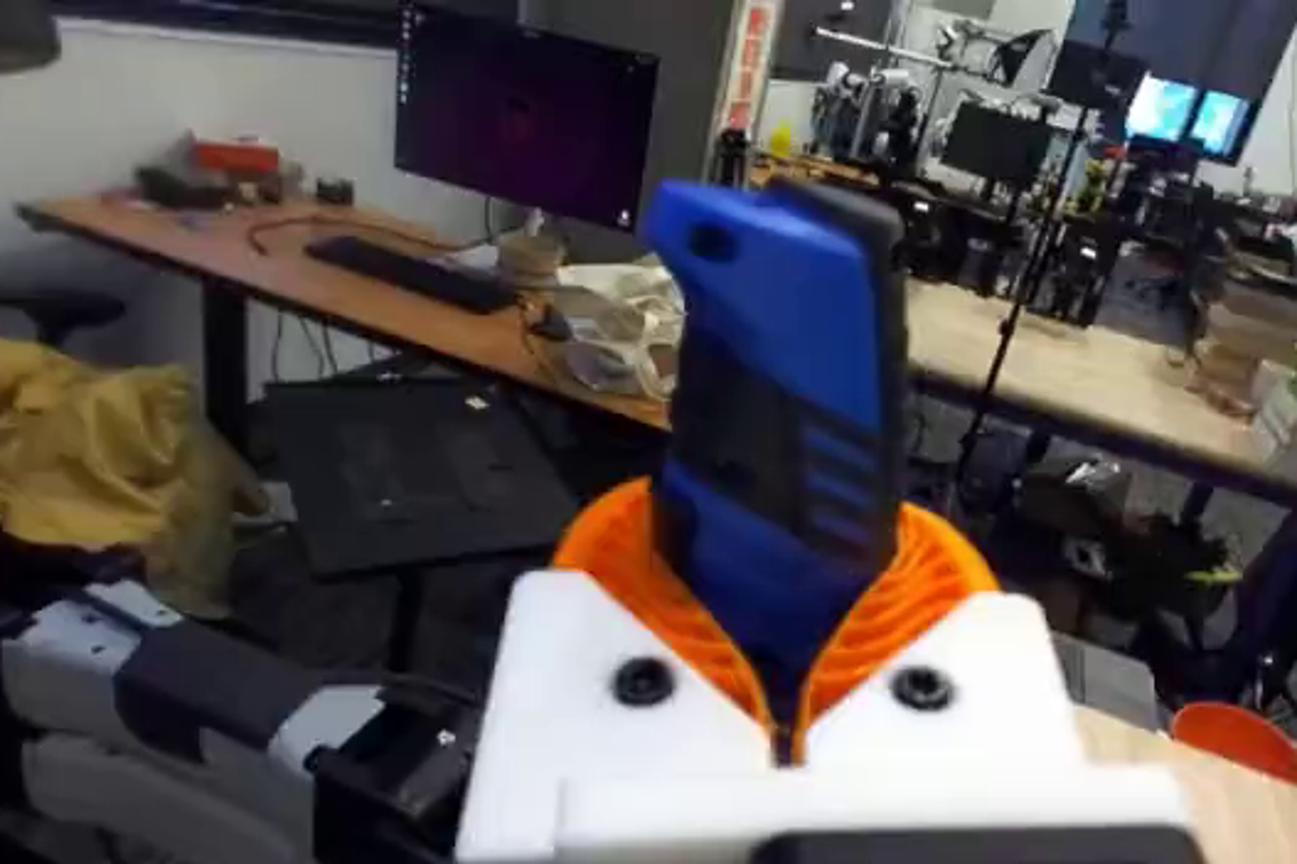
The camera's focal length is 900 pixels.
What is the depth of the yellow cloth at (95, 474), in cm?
137.7
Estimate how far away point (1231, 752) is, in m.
1.089
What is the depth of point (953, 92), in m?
4.723
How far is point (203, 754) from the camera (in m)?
0.406
